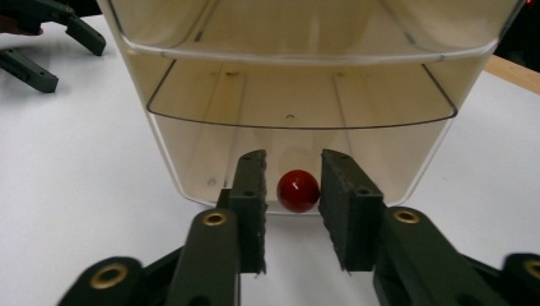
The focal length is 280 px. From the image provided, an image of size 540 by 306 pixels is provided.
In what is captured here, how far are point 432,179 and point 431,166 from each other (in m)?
0.01

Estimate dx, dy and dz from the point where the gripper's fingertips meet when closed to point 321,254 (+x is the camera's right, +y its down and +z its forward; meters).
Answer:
(0.019, 0.048, 0.036)

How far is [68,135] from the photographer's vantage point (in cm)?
22.1

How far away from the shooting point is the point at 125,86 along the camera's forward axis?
0.27 metres

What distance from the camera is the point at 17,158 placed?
0.20 m

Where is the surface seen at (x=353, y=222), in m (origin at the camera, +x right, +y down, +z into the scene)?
(0.022, 0.018, 0.072)

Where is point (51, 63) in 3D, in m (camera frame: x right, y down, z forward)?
(-0.244, -0.100, 0.308)

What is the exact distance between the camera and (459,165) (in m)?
0.20

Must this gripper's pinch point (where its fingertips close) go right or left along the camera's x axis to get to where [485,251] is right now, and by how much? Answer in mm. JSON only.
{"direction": "right", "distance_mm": 109}

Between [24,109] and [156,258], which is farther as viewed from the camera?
[24,109]

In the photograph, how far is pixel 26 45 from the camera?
339 mm

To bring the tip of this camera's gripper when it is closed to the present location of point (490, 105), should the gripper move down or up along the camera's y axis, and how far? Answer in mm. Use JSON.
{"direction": "up", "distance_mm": 49}

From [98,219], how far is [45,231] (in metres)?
0.03

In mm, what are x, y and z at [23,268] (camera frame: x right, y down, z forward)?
(-130, 61, 146)

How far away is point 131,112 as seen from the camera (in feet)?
0.80

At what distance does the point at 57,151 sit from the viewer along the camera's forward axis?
0.684ft

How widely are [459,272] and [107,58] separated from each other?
0.37 meters

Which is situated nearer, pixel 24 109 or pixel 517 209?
pixel 517 209

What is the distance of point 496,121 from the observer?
228mm

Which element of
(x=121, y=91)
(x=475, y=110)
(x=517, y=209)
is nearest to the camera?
(x=517, y=209)

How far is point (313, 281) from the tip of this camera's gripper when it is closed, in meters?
0.07

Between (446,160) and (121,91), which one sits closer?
(446,160)

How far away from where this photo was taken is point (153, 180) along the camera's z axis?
0.617ft

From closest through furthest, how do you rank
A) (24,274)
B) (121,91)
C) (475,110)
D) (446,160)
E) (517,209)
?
1. (24,274)
2. (517,209)
3. (446,160)
4. (475,110)
5. (121,91)

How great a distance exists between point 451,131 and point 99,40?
0.36m

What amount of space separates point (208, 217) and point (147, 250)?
0.11m

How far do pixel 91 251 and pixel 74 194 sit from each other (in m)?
0.05
